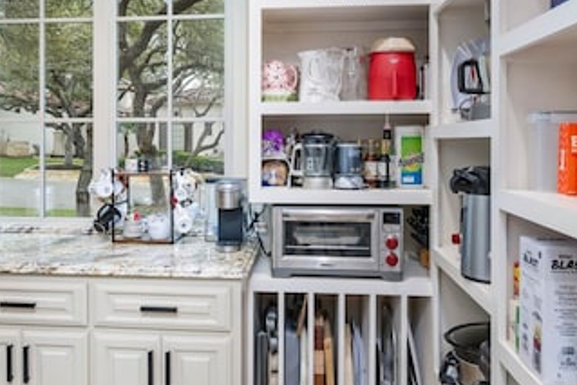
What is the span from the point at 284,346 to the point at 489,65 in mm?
1302

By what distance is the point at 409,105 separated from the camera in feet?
5.97

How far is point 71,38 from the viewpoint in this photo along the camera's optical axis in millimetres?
2337

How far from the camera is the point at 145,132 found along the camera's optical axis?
2.38 metres

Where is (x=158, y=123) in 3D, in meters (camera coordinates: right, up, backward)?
(-0.69, 0.37, -2.36)

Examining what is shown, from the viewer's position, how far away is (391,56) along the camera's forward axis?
1831 mm

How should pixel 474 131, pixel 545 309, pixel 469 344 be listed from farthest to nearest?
pixel 469 344, pixel 474 131, pixel 545 309

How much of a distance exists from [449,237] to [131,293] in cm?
123

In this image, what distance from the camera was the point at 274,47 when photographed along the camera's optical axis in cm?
214

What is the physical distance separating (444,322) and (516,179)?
2.83 feet

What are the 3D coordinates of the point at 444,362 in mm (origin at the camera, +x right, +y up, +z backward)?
(558, -596, -1794)

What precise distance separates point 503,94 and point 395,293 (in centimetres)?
100

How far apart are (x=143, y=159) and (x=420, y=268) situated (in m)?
1.43

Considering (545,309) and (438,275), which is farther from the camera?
(438,275)

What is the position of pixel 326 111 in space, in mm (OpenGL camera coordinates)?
(150, 336, -1823)

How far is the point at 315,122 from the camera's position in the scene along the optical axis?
7.14 ft

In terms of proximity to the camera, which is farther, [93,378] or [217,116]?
[217,116]

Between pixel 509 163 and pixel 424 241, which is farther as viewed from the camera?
pixel 424 241

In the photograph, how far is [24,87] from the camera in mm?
2395

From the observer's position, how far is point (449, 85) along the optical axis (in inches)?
67.7

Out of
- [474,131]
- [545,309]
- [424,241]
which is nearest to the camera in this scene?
[545,309]

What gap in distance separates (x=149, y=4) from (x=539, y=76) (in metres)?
1.92

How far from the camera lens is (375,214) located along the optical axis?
186 cm
